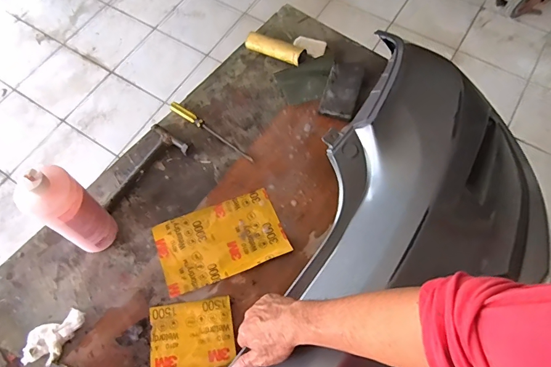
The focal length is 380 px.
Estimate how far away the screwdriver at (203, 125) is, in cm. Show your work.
Edge pixels: (170, 103), (252, 157)
True size across the line of sight ≈ 20.8 cm
Size in pixels = √((252 − 170)² + (157 − 103)²) = 98 px
Depth = focal length × true size / size in pixels = 380 × 20.8 / 98 = 80.7 cm
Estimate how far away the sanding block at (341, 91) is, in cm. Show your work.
Edge pixels: (350, 62), (334, 117)
True size across the line of sight ≈ 12.2 cm
Size in pixels = √((350 − 334)² + (117 − 62)²) = 57 px
Depth = focal length × true size / size in pixels = 380 × 12.2 / 57 = 81.3 cm
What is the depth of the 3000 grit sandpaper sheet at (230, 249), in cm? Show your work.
Edge pixels: (160, 263), (279, 220)
True size across the line of sight ≈ 23.5 cm
Size in pixels = √((279 − 160)² + (263 − 220)²) = 127 px
Depth = focal length × true size / size in pixels = 380 × 23.5 / 127 = 70.3 cm
